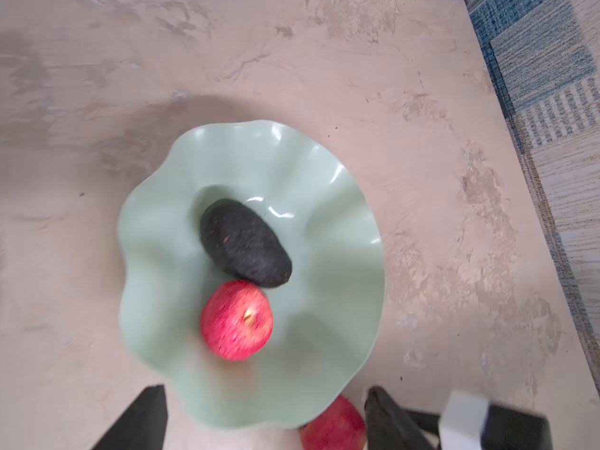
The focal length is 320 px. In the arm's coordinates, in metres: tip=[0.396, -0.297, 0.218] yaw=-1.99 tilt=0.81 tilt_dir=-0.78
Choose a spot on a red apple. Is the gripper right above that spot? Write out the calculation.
Red apple: pixel (235, 321)
Where the gripper would land: (186, 356)
Gap right in the image ≈ 0.032 m
Gap up in the image ≈ 0.023 m
Image right, in the arm's axes = (cos(yaw), sin(yaw)) = (cos(-1.99), sin(-1.99)) = (-0.407, -0.913)
Image up, in the arm's axes = (-sin(yaw), cos(yaw)) = (0.913, -0.407)
Move = gap right × image right + gap up × image up = 0.032 × (-0.407, -0.913) + 0.023 × (0.913, -0.407) = (0.008, -0.039) m
New position = tip + move = (0.396, -0.297) + (0.008, -0.039) = (0.404, -0.336) m
Length of the move = √(0.008² + (-0.039)²) = 0.040 m
Lined up (within 0.02 m)? 0.040 ≥ 0.02, so no
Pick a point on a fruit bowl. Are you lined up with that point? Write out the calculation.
Fruit bowl: pixel (257, 163)
Where the gripper would land: (186, 356)
Gap right in the image ≈ 0.055 m
Gap up in the image ≈ 0.154 m
Image right, in the arm's axes = (cos(yaw), sin(yaw)) = (cos(-1.99), sin(-1.99)) = (-0.407, -0.913)
Image up, in the arm's axes = (-sin(yaw), cos(yaw)) = (0.913, -0.407)
Move = gap right × image right + gap up × image up = 0.055 × (-0.407, -0.913) + 0.154 × (0.913, -0.407) = (0.118, -0.113) m
New position = tip + move = (0.396, -0.297) + (0.118, -0.113) = (0.514, -0.410) m
Length of the move = √(0.118² + (-0.113)²) = 0.163 m
Lined up (within 0.02 m)? 0.163 ≥ 0.02, so no
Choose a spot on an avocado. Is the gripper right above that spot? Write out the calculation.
Avocado: pixel (241, 243)
Where the gripper would land: (186, 356)
Gap right in the image ≈ 0.036 m
Gap up in the image ≈ 0.079 m
Image right, in the arm's axes = (cos(yaw), sin(yaw)) = (cos(-1.99), sin(-1.99)) = (-0.407, -0.913)
Image up, in the arm's axes = (-sin(yaw), cos(yaw)) = (0.913, -0.407)
Move = gap right × image right + gap up × image up = 0.036 × (-0.407, -0.913) + 0.079 × (0.913, -0.407) = (0.057, -0.065) m
New position = tip + move = (0.396, -0.297) + (0.057, -0.065) = (0.453, -0.362) m
Length of the move = √(0.057² + (-0.065)²) = 0.086 m
Lined up (within 0.02 m)? 0.086 ≥ 0.02, so no
